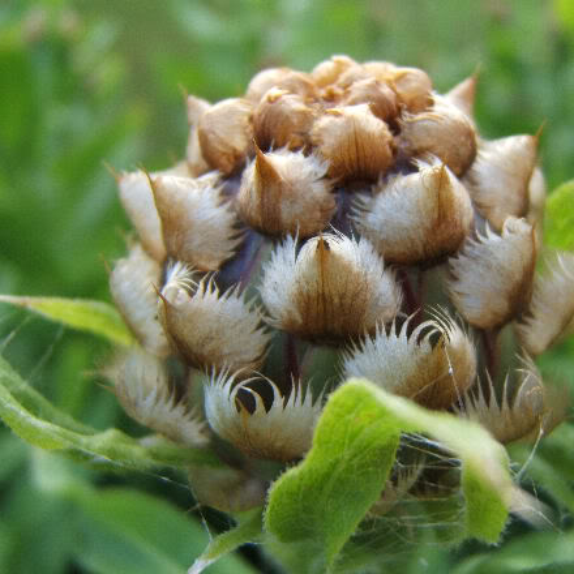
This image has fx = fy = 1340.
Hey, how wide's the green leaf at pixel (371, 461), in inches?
0.3 in.
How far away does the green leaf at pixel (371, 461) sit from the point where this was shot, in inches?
2.4 in.
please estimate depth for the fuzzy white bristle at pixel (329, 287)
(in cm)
6.2 cm.
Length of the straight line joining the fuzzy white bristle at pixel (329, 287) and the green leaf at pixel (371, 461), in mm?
8 mm.
